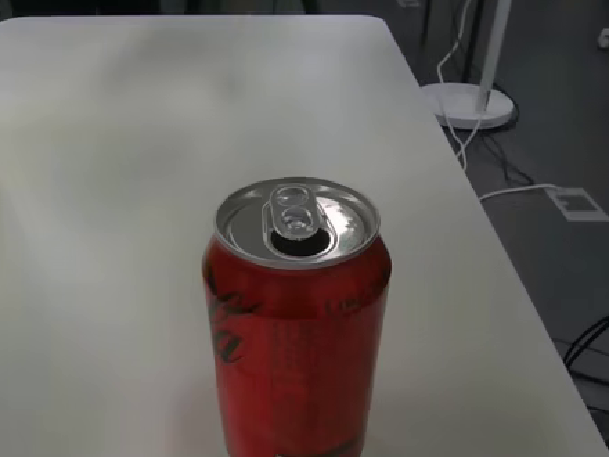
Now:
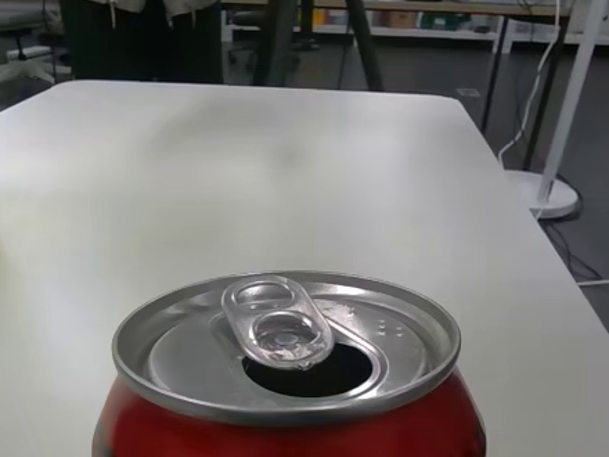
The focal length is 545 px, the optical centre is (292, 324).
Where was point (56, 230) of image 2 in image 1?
[38, 160]
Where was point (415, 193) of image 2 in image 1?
[343, 108]
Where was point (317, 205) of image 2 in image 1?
[260, 124]
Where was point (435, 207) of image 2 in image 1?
[359, 119]
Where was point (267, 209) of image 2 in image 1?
[218, 130]
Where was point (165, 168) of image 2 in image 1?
[122, 99]
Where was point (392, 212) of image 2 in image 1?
[323, 126]
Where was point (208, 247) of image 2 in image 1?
[172, 164]
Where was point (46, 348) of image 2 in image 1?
[57, 248]
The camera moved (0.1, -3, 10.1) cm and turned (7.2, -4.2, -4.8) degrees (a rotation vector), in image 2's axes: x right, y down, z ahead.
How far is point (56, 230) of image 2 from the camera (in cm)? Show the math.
Match in image 1: (38, 160)
Lens distortion: small
Without the rotation = (38, 160) rotated by (-7.2, 4.2, 4.8) degrees = (103, 218)
Disparity in x = 103 − 56 = 47 px
Pixels from centre = 103 − 292 = -189 px
Depth = (focal length × move right − pixels from centre × move ahead) ÷ disparity = (545 × 0.1 − (-189) × 10.1) ÷ 47 = (54.5 − (-1908.9)) ÷ 47 = 1963.4 ÷ 47 = 41.8 cm
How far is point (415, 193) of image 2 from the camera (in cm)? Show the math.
Match in image 1: (343, 108)
Lens distortion: small
Without the rotation = (343, 108) rotated by (-7.2, 4.2, 4.8) degrees = (395, 188)
Disparity in x = 395 − 415 = -20 px
Pixels from centre = 395 − 292 = 103 px
Depth = (focal length × move right − pixels from centre × move ahead) ÷ disparity = (545 × 0.1 − 103 × 10.1) ÷ (-20) = (54.5 − 1040.3) ÷ (-20) = -985.8 ÷ (-20) = 49.3 cm
